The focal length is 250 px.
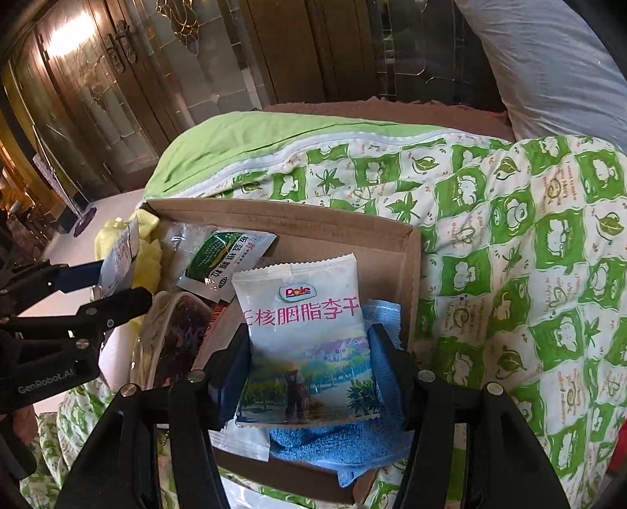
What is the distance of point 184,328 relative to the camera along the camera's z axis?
0.15 m

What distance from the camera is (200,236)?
0.753 ft

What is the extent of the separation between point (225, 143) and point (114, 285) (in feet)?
0.73

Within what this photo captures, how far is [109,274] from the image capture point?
0.13 meters

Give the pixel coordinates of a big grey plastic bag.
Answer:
[552, 64]

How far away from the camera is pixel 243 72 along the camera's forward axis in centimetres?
73.1

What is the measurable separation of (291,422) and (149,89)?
135.0 cm

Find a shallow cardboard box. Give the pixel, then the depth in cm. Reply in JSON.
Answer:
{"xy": [409, 250], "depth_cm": 17.5}

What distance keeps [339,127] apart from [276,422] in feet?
0.84

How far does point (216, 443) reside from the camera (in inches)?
4.04

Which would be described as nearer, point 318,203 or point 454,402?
point 454,402

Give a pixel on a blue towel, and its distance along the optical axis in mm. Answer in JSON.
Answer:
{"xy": [337, 445], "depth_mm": 101}

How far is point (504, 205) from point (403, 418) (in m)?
0.16

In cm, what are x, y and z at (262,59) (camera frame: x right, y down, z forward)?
(-18.3, -71.7, 67.1)

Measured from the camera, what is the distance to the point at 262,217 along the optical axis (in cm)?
21.9

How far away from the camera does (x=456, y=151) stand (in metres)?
0.18

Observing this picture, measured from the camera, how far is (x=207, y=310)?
0.539 ft

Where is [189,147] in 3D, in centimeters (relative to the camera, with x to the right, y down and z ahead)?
(-18.1, -16.0, 30.2)

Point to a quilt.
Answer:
[532, 254]

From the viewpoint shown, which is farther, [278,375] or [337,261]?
[337,261]

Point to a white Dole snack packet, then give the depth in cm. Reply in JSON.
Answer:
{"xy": [310, 334], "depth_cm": 10.8}

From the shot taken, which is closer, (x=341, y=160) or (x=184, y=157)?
(x=341, y=160)
